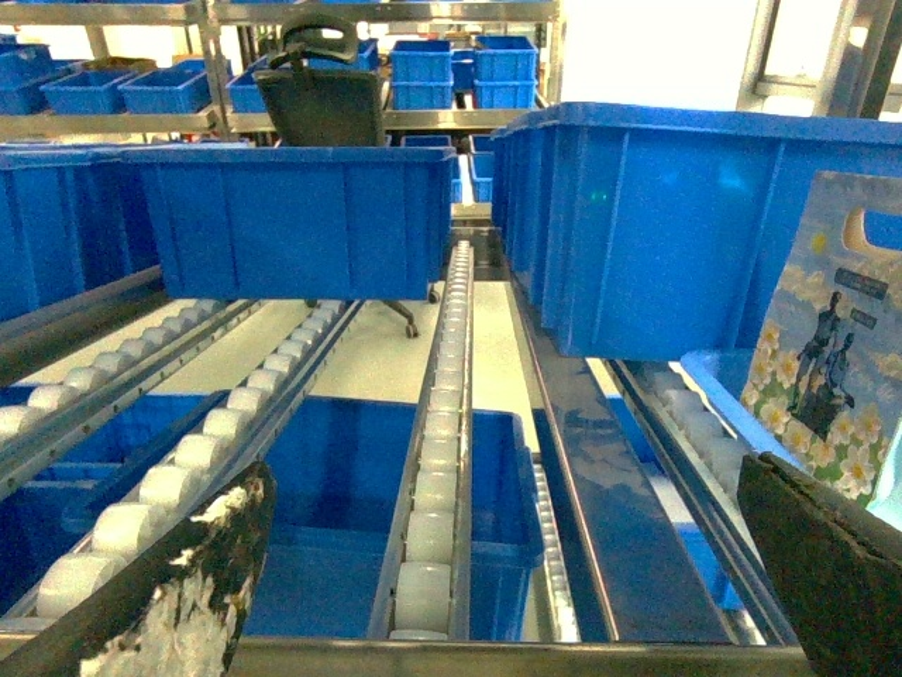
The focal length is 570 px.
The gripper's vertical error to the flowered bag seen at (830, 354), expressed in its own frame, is 2.9 inches down.
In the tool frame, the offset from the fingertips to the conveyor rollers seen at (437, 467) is 1.0 inches left, 6.3 inches down and 7.1 inches forward.
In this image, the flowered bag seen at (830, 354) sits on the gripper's right.
